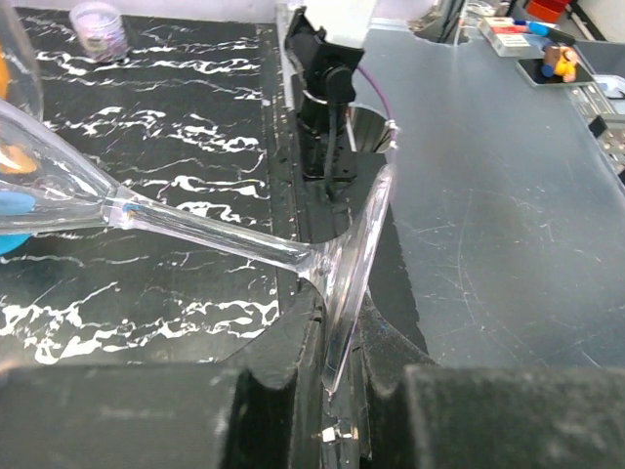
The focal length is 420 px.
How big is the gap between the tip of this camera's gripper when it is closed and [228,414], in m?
0.117

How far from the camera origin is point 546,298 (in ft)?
1.582

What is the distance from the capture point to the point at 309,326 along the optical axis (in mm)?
99

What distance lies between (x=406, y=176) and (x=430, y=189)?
0.035 metres

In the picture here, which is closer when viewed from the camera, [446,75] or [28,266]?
[28,266]

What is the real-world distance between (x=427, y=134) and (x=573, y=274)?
0.275 metres

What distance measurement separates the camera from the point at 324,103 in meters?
0.513

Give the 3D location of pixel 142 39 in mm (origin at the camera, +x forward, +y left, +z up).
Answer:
(642, 251, 289)

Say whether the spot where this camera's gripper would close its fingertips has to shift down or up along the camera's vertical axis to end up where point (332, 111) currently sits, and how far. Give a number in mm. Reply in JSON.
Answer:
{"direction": "up", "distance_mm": 166}

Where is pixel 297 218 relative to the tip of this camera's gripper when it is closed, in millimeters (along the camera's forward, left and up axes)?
(354, 25, 38)

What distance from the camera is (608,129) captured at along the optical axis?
65.2 cm

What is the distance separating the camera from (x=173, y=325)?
41.3 cm

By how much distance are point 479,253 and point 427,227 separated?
7.1 centimetres

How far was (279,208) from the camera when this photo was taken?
19.94 inches

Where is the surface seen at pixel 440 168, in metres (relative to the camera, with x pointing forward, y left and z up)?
(0.576, -0.179, 0.092)

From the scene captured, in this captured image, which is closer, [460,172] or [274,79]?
[460,172]

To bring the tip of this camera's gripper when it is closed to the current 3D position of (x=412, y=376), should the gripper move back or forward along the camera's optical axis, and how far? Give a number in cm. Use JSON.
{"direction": "back", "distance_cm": 11.6}

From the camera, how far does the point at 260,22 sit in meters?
0.734

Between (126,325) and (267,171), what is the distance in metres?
0.239

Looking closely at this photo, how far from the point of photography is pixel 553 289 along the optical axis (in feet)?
1.610

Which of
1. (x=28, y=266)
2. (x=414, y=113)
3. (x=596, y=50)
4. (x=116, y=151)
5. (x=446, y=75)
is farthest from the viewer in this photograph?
(x=596, y=50)

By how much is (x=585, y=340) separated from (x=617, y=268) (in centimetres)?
13.3

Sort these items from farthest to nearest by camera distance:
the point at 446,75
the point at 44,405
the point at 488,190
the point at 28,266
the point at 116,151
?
the point at 446,75 → the point at 488,190 → the point at 116,151 → the point at 28,266 → the point at 44,405

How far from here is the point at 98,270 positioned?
0.436 meters

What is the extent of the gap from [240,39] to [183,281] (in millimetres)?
429

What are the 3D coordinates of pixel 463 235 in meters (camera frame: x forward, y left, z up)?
(0.517, -0.190, -0.002)

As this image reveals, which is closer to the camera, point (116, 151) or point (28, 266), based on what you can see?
point (28, 266)
